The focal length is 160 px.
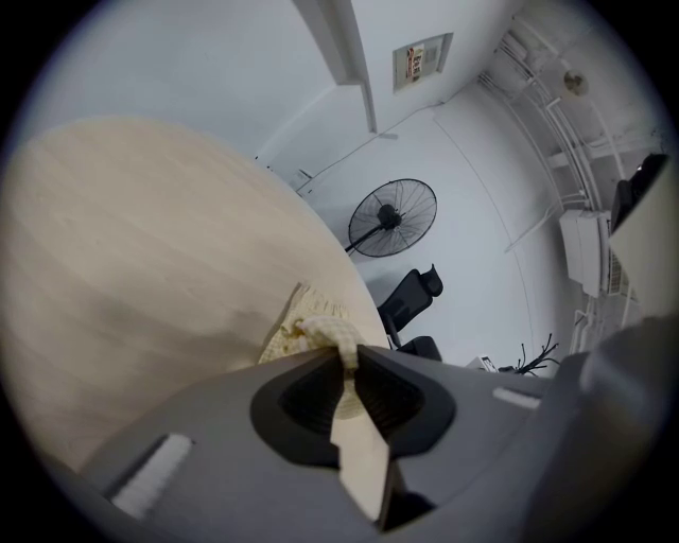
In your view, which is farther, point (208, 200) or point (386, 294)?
point (386, 294)

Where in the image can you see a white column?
(345, 41)

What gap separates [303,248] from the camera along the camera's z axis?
1.400ft

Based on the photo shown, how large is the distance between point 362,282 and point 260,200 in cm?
49.0

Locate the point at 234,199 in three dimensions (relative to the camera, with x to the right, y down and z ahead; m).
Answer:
(-0.232, -0.148, 0.290)

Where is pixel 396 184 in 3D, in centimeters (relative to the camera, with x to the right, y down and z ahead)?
(34.8, -54.2, 92.5)

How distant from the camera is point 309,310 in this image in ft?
0.86

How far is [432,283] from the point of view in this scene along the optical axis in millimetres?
1237

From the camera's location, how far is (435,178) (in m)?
1.31

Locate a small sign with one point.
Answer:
(416, 62)

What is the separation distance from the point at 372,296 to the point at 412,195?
1131mm

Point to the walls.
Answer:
[191, 64]

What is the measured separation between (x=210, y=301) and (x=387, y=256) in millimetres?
1460

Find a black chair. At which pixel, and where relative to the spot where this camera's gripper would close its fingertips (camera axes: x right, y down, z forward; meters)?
[413, 301], offset (0.589, 0.230, 1.147)

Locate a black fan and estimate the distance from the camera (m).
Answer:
(389, 217), 1.194 m

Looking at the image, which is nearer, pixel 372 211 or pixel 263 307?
pixel 263 307

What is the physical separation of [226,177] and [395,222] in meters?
1.15

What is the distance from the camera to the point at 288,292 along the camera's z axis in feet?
0.93

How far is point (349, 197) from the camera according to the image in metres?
1.55

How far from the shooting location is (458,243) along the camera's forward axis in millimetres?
1415

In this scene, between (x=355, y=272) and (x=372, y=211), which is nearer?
(x=355, y=272)

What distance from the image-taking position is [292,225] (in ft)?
1.46
